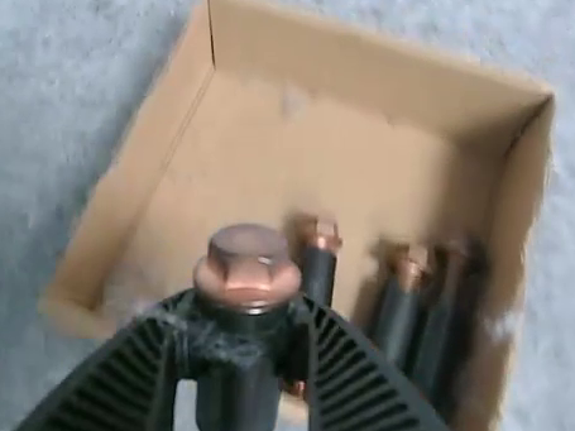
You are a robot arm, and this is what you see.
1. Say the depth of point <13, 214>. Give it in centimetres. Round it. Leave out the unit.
26
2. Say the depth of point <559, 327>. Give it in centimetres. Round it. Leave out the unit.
24
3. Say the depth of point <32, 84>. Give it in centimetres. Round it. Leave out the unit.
29
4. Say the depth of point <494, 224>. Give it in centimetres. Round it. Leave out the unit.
25
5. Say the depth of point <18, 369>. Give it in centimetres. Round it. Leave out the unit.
23
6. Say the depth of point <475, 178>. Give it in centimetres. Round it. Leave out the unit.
27
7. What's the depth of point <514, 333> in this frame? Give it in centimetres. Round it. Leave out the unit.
19
